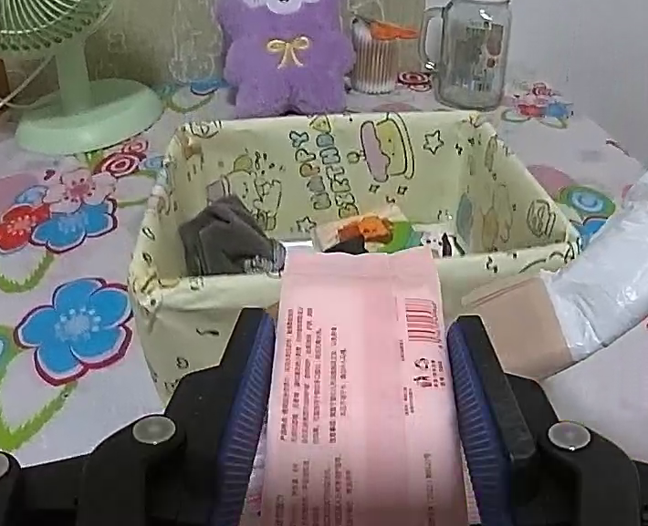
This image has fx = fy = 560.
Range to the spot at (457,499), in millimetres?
98 mm
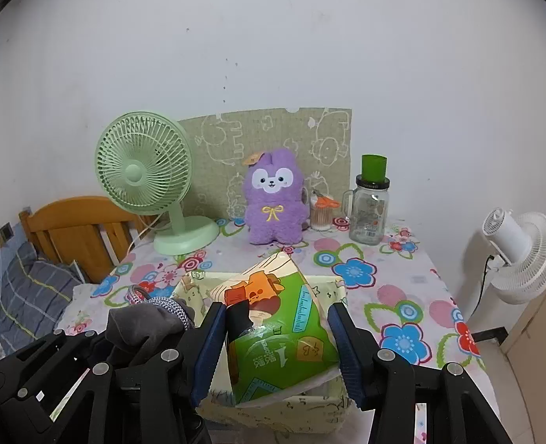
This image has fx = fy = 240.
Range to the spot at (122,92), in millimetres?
527 mm
